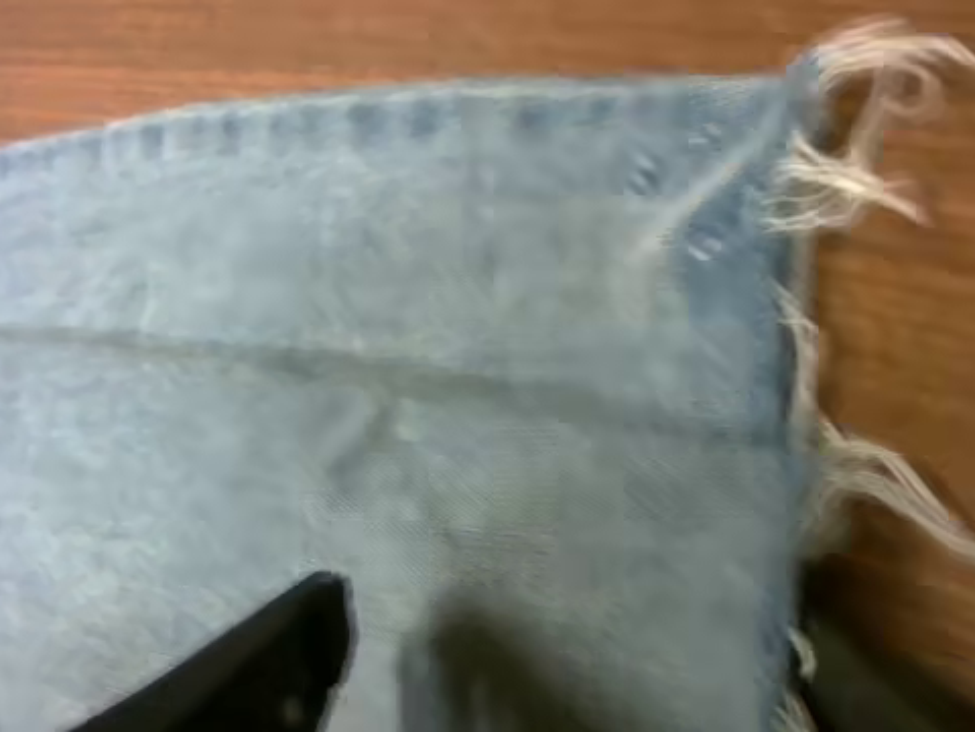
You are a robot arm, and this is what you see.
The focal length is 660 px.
To line the gripper up with the denim, it needs to move 42 millimetres left.
The gripper-frame vertical offset from the gripper line to the denim comes out to 18 millimetres up.
